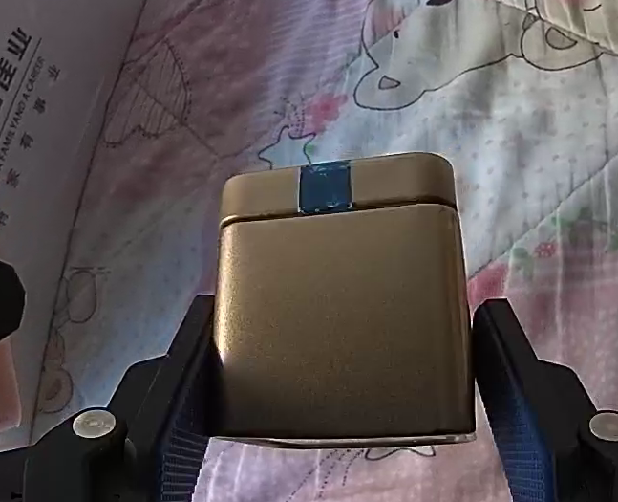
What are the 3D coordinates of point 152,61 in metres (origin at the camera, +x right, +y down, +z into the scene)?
(-0.093, -0.107, 0.321)

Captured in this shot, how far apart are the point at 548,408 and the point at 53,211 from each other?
0.268 m

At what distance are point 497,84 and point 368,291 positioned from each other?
0.475 feet

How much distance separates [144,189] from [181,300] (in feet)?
0.220

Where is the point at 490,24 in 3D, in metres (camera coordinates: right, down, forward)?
(0.075, -0.092, 0.222)

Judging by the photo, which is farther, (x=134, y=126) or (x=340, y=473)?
(x=134, y=126)

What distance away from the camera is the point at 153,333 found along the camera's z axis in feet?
0.813

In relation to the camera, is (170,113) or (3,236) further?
(170,113)

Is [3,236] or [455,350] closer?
[455,350]

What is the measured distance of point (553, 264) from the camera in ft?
0.589

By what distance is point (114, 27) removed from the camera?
12.84 inches

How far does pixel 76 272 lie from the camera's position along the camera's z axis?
28.5 cm

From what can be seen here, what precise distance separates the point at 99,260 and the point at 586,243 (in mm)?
219

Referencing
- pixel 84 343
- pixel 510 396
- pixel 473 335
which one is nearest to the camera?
pixel 510 396

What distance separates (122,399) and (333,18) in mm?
224

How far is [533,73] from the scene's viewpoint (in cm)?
20.6

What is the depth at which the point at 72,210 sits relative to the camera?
0.299 meters

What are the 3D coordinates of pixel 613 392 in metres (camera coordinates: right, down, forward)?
(0.090, 0.046, 0.157)

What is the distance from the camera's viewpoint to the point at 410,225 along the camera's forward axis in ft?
0.340

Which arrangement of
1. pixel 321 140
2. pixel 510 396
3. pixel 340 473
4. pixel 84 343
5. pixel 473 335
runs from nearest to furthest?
pixel 510 396
pixel 473 335
pixel 340 473
pixel 321 140
pixel 84 343

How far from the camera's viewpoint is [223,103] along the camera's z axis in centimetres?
27.9

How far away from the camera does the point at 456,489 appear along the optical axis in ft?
0.558
